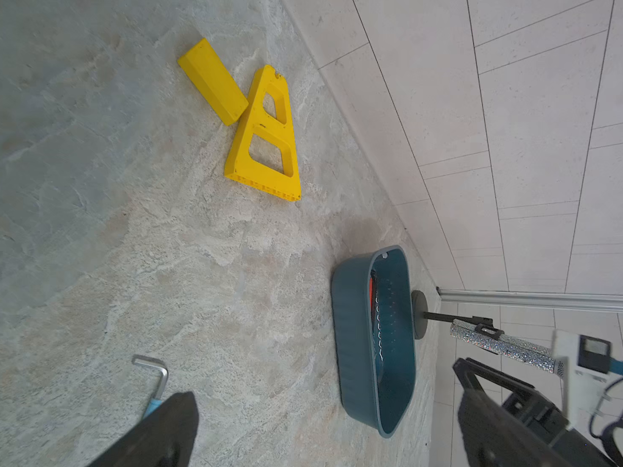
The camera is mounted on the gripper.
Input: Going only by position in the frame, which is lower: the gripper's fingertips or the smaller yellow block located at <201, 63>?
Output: the gripper's fingertips
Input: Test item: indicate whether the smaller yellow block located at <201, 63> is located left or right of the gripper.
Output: left
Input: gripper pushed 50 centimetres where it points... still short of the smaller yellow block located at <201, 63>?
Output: no
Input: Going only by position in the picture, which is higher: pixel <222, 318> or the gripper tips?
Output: pixel <222, 318>
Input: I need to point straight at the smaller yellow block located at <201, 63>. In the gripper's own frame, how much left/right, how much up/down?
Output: left by 10.6 centimetres; up by 10.4 centimetres
